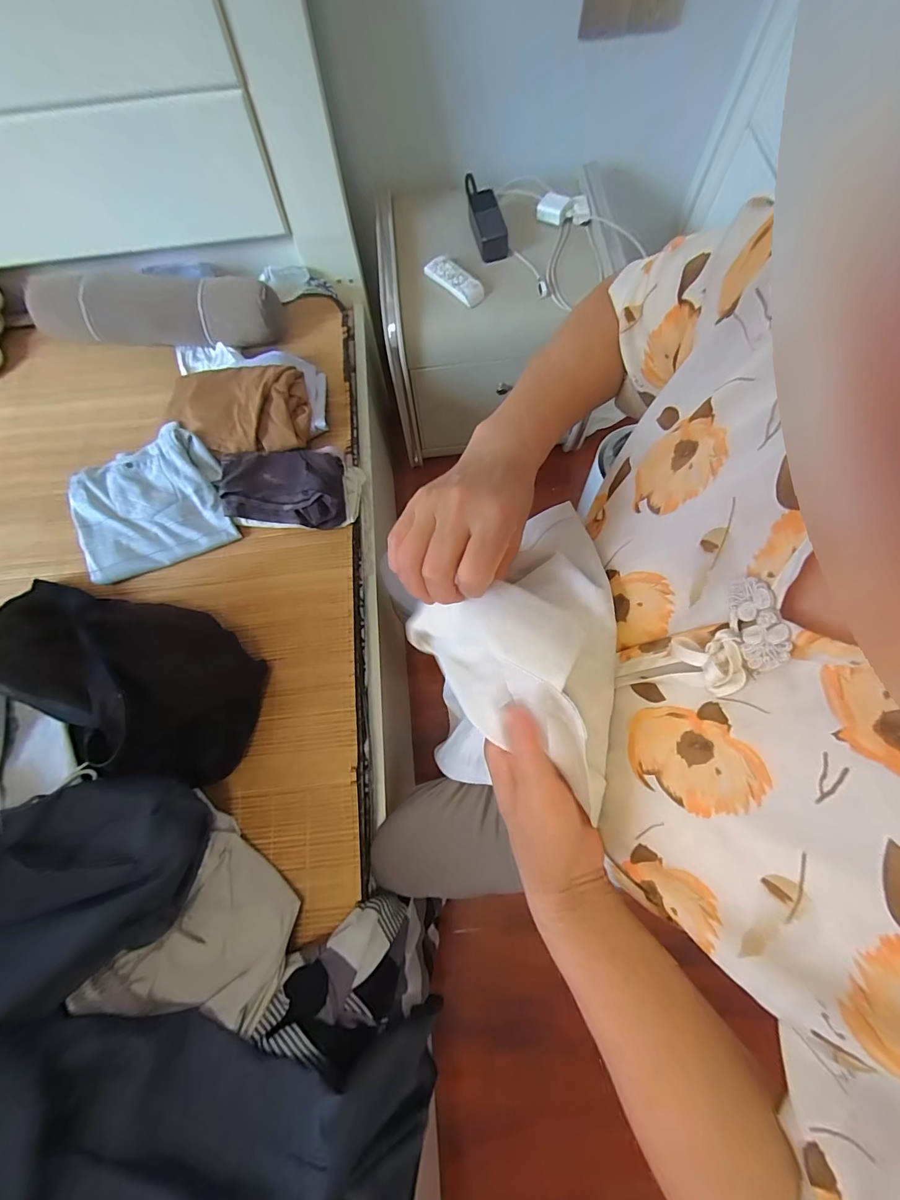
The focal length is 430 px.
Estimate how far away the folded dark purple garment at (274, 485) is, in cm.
74.5
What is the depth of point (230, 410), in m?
0.755
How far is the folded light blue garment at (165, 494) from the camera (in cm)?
74.4
